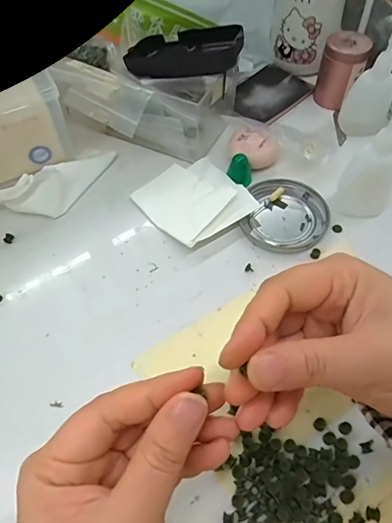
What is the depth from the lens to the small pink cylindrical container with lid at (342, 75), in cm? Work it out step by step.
Opposite edges: (353, 30), (331, 110)
Actual size parallel to the image plane ≈ 8.7 cm
Apparent size = sqrt((353 - 331)^2 + (110 - 30)^2) = 83 px
Focal length ≈ 410 px
Depth = focal length * actual size / apparent size = 410 * 8.7 / 83 = 43.0 cm
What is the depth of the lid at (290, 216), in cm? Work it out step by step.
Opposite edges: (240, 221), (330, 221)
Actual size parallel to the image plane ≈ 8.0 cm
Apparent size = 330 - 240 = 90 px
Depth = focal length * actual size / apparent size = 410 * 8.0 / 90 = 36.4 cm
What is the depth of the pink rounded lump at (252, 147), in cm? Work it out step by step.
Opposite edges: (228, 148), (278, 148)
Actual size parallel to the image plane ≈ 4.8 cm
Apparent size = 278 - 228 = 50 px
Depth = focal length * actual size / apparent size = 410 * 4.8 / 50 = 39.4 cm
